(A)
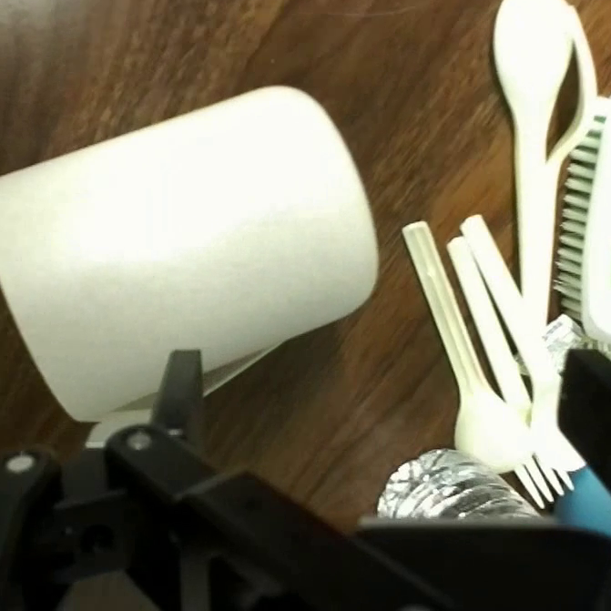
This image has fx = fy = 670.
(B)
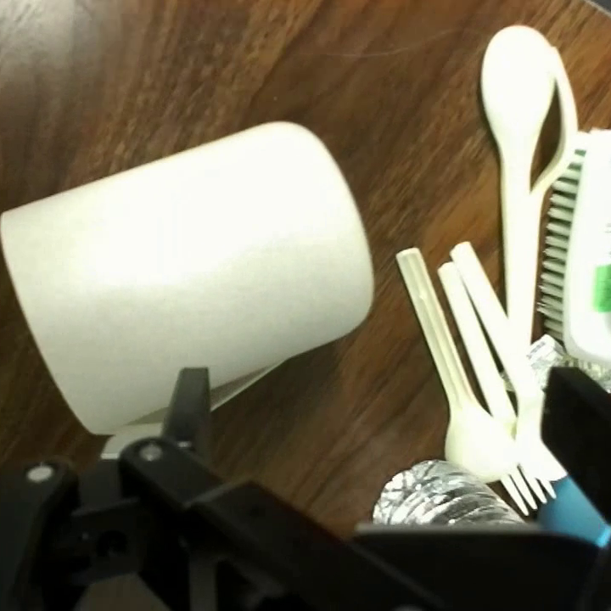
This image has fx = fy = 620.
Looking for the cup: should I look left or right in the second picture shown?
left

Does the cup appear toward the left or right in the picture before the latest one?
left

